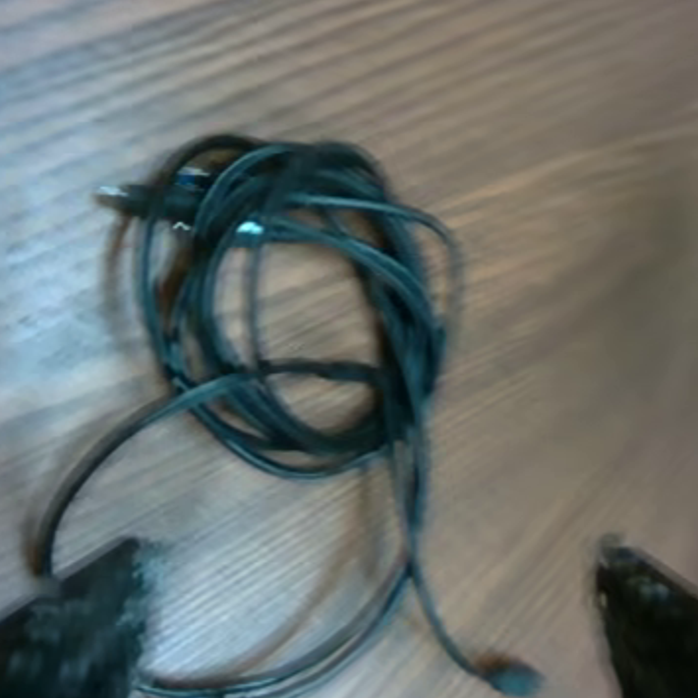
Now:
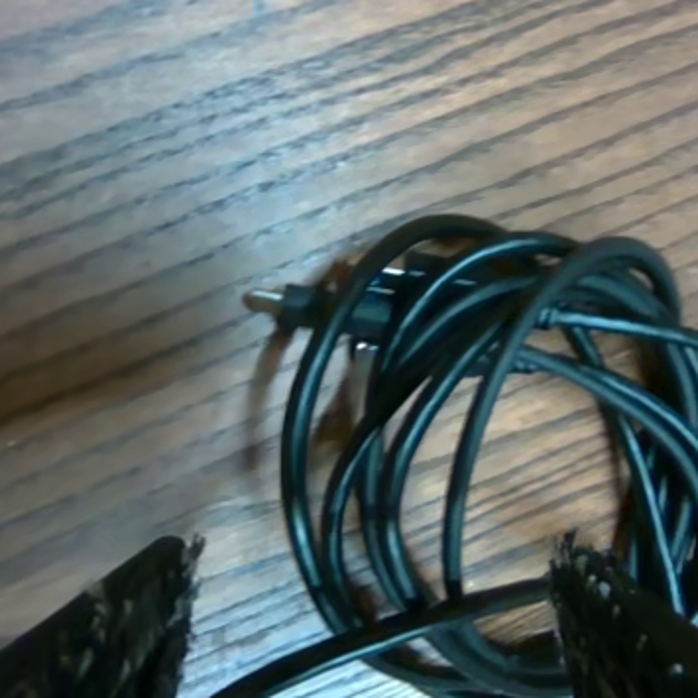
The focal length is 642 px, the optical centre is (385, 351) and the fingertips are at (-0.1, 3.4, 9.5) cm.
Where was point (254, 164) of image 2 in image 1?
[89, 104]
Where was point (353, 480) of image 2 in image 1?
[181, 306]
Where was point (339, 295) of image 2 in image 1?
[158, 191]
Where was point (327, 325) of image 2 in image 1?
[153, 211]
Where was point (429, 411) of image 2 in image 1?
[225, 257]
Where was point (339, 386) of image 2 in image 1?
[168, 256]
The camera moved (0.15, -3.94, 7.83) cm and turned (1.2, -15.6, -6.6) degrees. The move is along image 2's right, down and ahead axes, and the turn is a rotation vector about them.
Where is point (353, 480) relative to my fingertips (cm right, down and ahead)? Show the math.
Match in image 1: (181, 306)
Lens distortion: small
Without the rotation = (181, 306) rotated by (-1.2, 15.6, 6.6) degrees = (367, 309)
Shift in y = 309 - 480 = -171 px
Pixels from centre = 309 - 351 = -42 px
Depth = (focal length * move down - pixels from centre * move ahead) / shift = (642 * (-3.94) - (-42) * 7.83) / (-171) = (-2529.48 - (-328.86)) / (-171) = -2200.62 / (-171) = 12.9 cm
Right of the camera = (x - centre x) * depth / focal length = (353 - 385) * 12.9 / 642 = -0.6 cm
Down from the camera = (y - centre y) * depth / focal length = (480 - 351) * 12.9 / 642 = 2.6 cm
From the fingertips = (right, down, depth) - fingertips = (-0.6, 2.6, 12.9) - (-0.1, 3.4, 9.5) = (-0.5, -0.8, 3.4) cm
Between the fingers? no
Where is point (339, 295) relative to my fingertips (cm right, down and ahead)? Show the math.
Match in image 1: (158, 191)
Lens distortion: small
Without the rotation = (158, 191) rotated by (-1.2, 15.6, 6.6) degrees = (359, 199)
Shift in y = 199 - 295 = -96 px
Pixels from centre = 199 - 351 = -152 px
Depth = (focal length * move down - pixels from centre * move ahead) / shift = (642 * (-3.94) - (-152) * 7.83) / (-96) = (-2529.48 - (-1190.16)) / (-96) = -1339.32 / (-96) = 14.0 cm
Right of the camera = (x - centre x) * depth / focal length = (339 - 385) * 14.0 / 642 = -1.0 cm
Down from the camera = (y - centre y) * depth / focal length = (295 - 351) * 14.0 / 642 = -1.2 cm
From the fingertips = (right, down, depth) - fingertips = (-1.0, -1.2, 14.0) - (-0.1, 3.4, 9.5) = (-0.9, -4.6, 4.5) cm
Between the fingers? no
